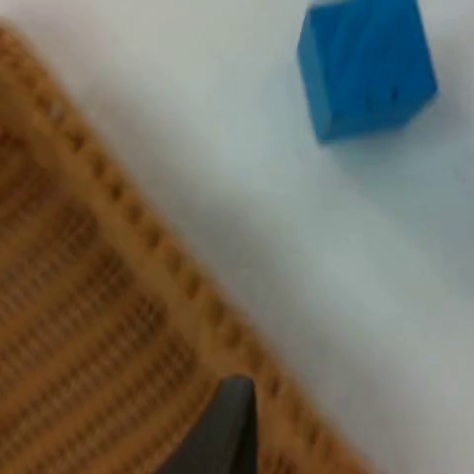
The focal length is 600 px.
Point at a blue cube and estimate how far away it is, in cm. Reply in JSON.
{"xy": [365, 65], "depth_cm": 27.5}
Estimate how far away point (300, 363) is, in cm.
30.6
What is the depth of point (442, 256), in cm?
32.0
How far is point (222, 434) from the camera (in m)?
0.09
